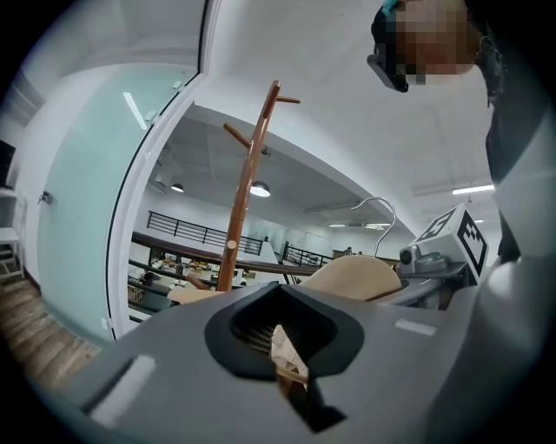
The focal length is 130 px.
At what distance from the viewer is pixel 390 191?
217.7cm

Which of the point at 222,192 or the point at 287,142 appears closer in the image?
the point at 287,142

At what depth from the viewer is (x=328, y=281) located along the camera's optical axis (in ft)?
0.36

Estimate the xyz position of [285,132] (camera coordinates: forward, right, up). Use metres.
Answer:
(1.200, 0.081, 0.903)

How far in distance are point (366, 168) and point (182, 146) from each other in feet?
17.88

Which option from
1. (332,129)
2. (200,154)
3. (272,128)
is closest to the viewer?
(272,128)

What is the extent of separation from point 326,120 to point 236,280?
26.364ft

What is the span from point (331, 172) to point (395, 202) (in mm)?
2034

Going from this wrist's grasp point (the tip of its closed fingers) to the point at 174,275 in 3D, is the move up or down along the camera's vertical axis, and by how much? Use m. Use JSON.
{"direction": "down", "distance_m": 0.388}

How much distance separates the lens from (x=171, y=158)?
312.2cm

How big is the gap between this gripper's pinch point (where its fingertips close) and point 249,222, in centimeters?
725.1

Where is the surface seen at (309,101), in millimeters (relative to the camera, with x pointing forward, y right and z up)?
(1406, 441, 1620)

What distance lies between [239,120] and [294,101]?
0.93 metres

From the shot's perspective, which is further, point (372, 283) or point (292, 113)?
point (292, 113)

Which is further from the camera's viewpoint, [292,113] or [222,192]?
[222,192]

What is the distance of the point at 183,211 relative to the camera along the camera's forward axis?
233.72 inches

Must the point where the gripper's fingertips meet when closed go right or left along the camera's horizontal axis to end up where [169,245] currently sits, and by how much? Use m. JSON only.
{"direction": "left", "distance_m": 0.836}

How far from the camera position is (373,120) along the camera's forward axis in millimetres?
1740

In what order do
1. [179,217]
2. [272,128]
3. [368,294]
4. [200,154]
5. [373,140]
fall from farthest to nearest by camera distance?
[179,217] → [200,154] → [373,140] → [272,128] → [368,294]

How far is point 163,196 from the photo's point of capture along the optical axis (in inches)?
216.43

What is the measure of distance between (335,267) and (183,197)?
25.383 ft

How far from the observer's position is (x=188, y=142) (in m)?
3.49

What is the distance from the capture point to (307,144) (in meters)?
1.30

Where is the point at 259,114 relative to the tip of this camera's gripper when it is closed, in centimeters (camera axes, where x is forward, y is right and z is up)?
(98.7, -19.0, 111.7)

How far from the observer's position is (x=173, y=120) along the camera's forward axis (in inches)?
26.52

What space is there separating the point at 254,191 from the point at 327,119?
2018mm

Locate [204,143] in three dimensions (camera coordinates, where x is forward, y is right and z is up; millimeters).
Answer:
(3498, -2311, 2427)
